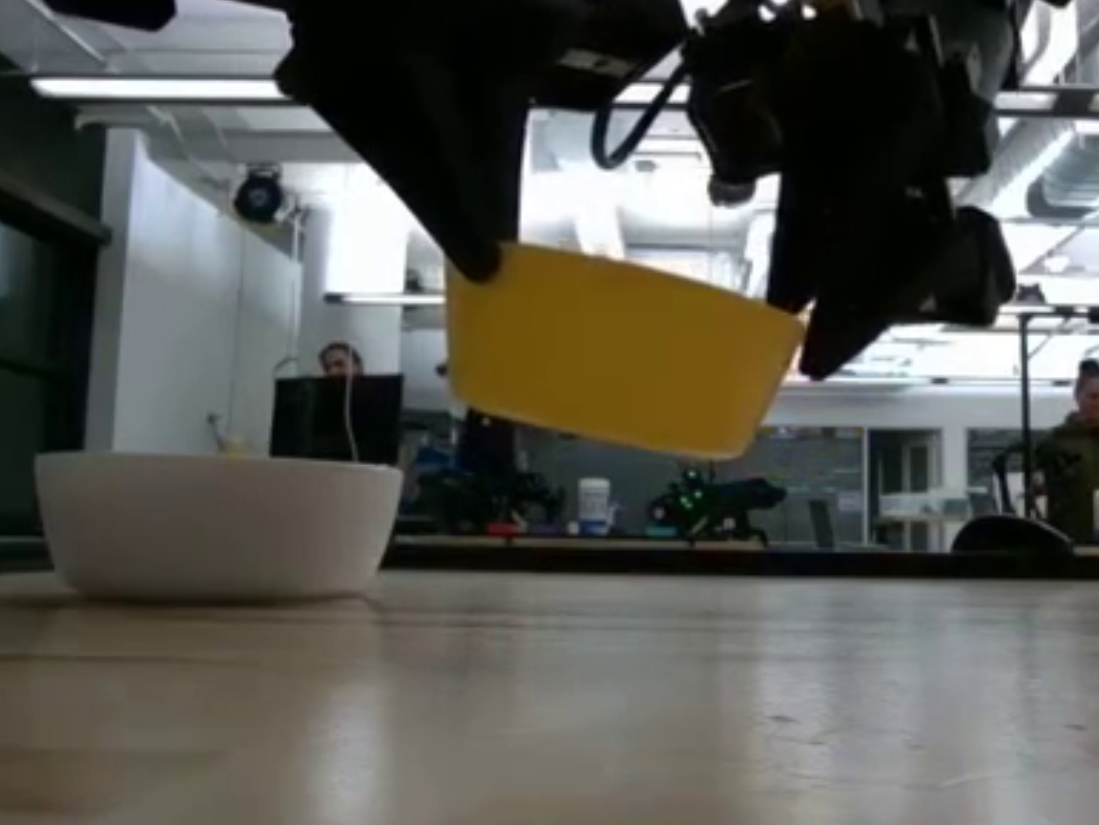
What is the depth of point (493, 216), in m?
0.255
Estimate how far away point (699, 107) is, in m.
0.350
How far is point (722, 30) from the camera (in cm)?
32.9
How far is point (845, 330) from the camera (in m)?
0.305
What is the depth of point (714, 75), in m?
0.343
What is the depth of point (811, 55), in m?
0.282
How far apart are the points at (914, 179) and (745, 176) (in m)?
0.071
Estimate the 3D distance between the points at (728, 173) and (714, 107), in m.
0.033
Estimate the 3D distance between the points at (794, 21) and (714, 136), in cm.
5.1
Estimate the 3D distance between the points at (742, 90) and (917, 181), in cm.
7.2
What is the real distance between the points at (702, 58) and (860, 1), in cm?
8.3
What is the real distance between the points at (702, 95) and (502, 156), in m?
0.111
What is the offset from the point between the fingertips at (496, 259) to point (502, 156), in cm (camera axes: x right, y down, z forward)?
0.2, -2.9, 0.0
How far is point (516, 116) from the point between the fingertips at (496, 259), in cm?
4.2
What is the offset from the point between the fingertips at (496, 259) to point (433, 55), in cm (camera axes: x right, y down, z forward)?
-1.4, -5.1, -1.4
